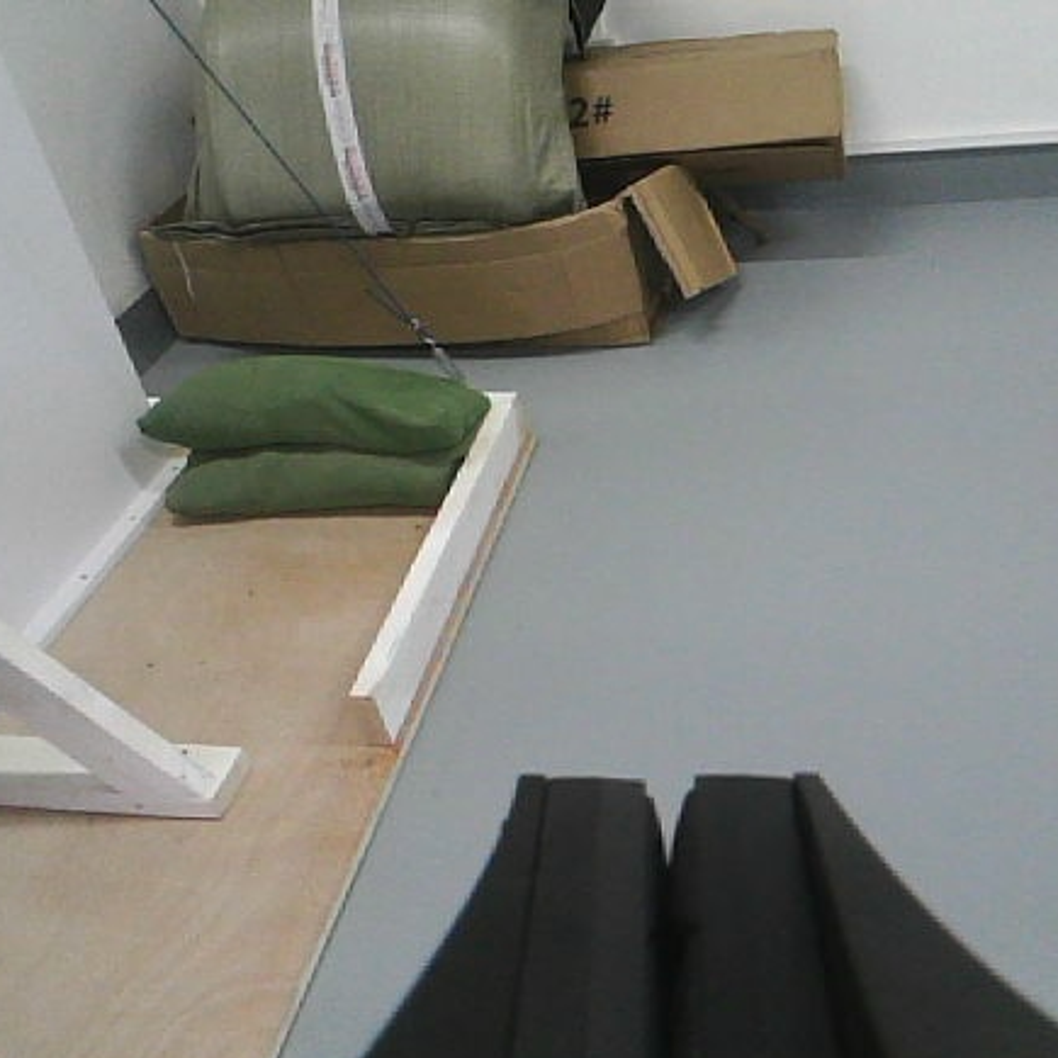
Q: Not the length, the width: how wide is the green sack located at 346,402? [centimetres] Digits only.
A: 12.5
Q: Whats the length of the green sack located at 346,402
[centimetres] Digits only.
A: 46.2
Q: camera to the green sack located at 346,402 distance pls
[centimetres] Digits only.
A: 167.6
